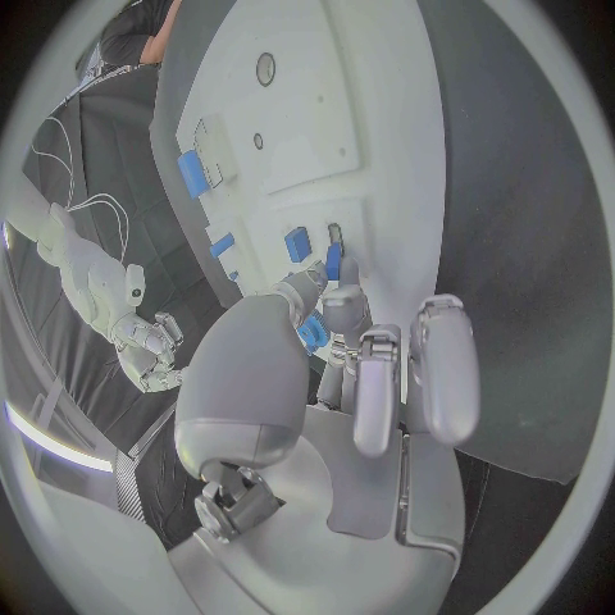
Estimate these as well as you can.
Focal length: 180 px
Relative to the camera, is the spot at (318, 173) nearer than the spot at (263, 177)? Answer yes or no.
Yes
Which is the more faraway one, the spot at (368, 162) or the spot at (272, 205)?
spot at (272, 205)
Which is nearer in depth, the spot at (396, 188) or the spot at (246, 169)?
spot at (396, 188)
